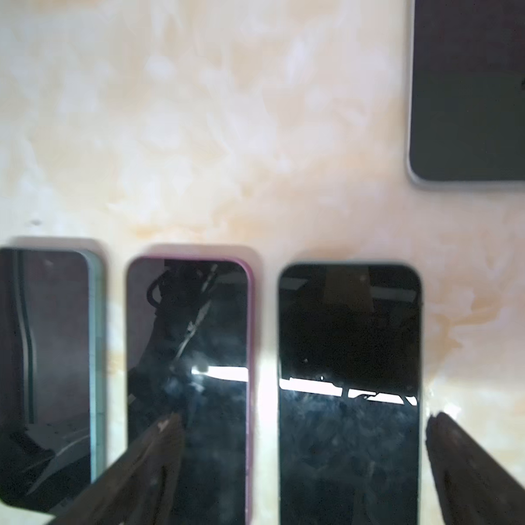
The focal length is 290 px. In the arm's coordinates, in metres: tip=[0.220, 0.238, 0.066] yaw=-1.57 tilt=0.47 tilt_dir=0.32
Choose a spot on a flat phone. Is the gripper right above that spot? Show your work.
Flat phone: at (348, 340)
Where the gripper would land: (316, 365)
Gap right in the picture ≈ 0.017 m
Gap up in the picture ≈ 0.013 m
Picture right, in the arm's axes = (cos(yaw), sin(yaw)) = (cos(-1.57), sin(-1.57)) = (0.001, -1.000)
Picture up, in the arm's axes = (-sin(yaw), cos(yaw)) = (1.000, 0.001)
Move = gap right * picture right + gap up * picture up = 0.017 * (0.001, -1.000) + 0.013 * (1.000, 0.001) = (0.013, -0.017) m
Goal = tip + move = (0.220, 0.238) + (0.013, -0.017) = (0.233, 0.221) m
Length of the move = sqrt(0.013^2 + (-0.017)^2) = 0.021 m
Lined up (within 0.02 m)? 0.021 >= 0.02, so no
